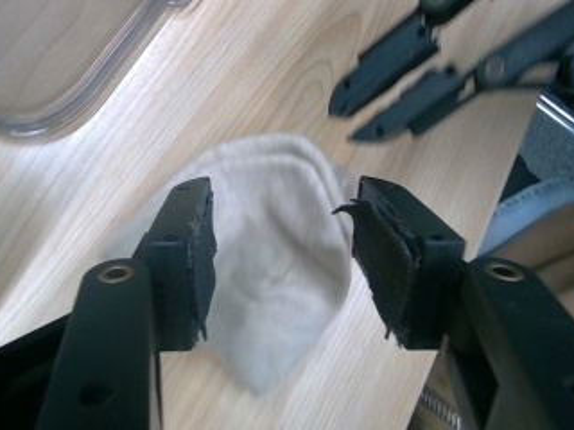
Question: Distance from the sock at (x=271, y=269) to the spot at (x=531, y=85)?
Answer: 0.116 meters

Question: How far is the spot at (x=191, y=163) from where the picture was taken?
Answer: 0.175 meters

Question: The sock at (x=271, y=269) is how far from the camera?
Answer: 0.176 meters

Question: farther from camera: the spot at (x=539, y=301) than the spot at (x=531, y=85)? Return a boolean.
Answer: False

Question: What's the distance to the spot at (x=133, y=43) from the camera position?
Answer: 0.177 meters

